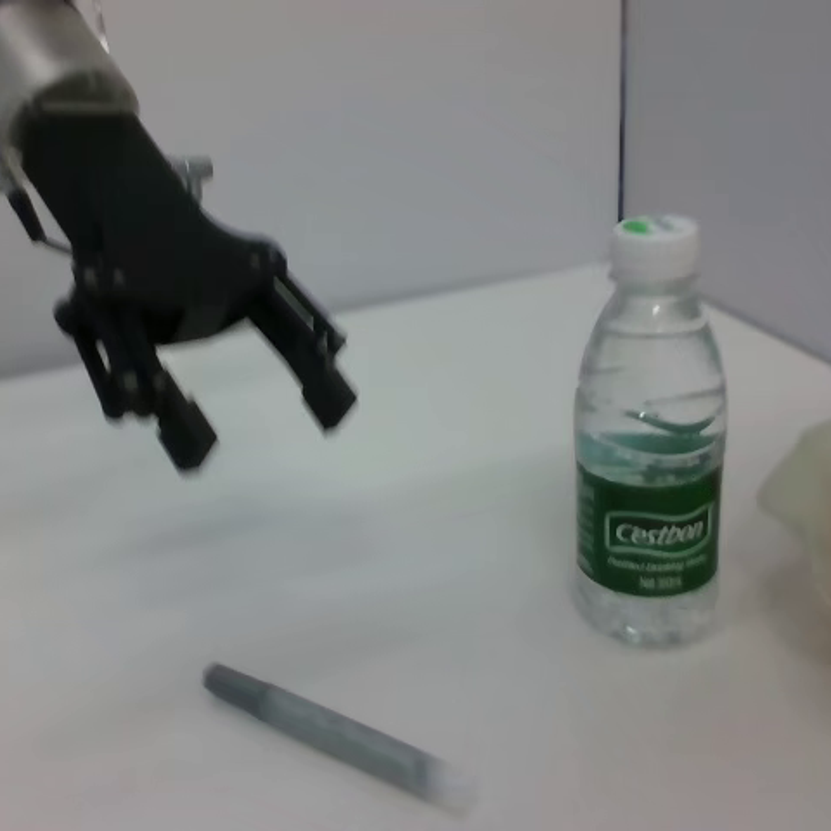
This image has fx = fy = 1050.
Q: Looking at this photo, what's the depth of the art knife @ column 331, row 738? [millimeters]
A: 416
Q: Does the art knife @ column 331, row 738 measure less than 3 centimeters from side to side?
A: Yes
